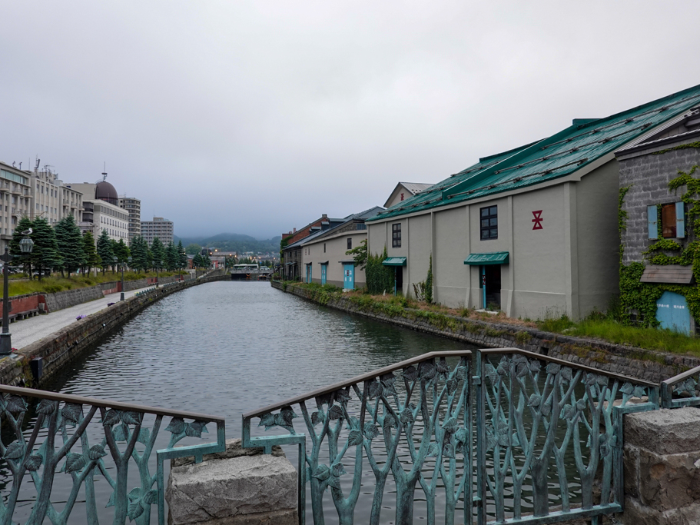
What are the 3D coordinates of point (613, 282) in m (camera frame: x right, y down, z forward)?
(11.02, 0.84, 20.13)

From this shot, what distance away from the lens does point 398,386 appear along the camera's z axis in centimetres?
1479

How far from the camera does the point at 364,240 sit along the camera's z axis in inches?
1642

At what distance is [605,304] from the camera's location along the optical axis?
19.9m

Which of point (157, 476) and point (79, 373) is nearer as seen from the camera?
point (157, 476)

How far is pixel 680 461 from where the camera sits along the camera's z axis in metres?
3.86

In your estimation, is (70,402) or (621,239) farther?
(621,239)

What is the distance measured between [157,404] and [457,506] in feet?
28.2

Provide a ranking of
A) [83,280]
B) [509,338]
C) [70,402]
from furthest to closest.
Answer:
[83,280]
[509,338]
[70,402]

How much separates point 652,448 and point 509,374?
1244 mm

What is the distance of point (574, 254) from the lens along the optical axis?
19610 millimetres

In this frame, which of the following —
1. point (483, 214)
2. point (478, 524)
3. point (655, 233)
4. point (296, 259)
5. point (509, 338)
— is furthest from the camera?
point (296, 259)

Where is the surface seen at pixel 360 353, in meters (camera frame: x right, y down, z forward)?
(0.47, 3.87, 20.70)

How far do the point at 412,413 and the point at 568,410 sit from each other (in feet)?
4.76

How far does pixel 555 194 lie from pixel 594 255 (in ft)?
9.79

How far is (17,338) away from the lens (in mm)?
18850

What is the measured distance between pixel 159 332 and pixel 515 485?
26.7 metres

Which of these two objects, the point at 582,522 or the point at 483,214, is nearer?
the point at 582,522

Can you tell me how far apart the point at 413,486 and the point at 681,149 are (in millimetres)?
16516

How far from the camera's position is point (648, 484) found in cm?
394

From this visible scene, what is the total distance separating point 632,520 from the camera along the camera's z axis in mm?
4081

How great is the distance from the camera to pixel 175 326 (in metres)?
30.5

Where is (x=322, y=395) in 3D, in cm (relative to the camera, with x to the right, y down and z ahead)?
(-21, 100, 366)
